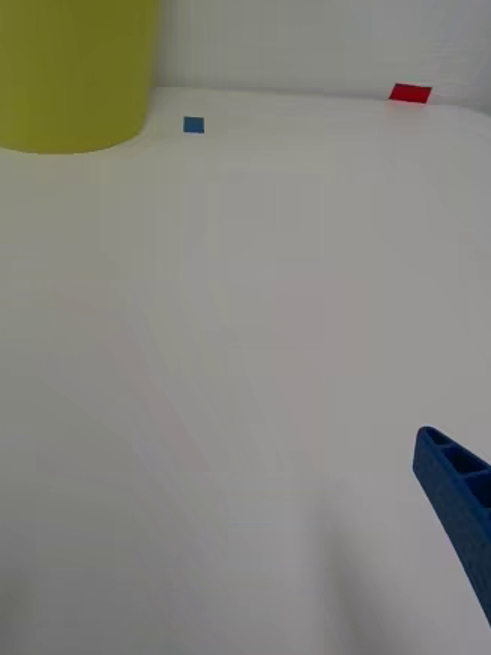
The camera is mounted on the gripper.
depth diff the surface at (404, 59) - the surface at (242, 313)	29 centimetres.
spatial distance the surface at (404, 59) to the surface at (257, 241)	36 centimetres.
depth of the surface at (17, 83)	41 centimetres.
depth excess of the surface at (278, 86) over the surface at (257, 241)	24 centimetres.
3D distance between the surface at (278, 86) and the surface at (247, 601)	55 centimetres.
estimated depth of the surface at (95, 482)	24 centimetres.
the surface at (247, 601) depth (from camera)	21 centimetres.
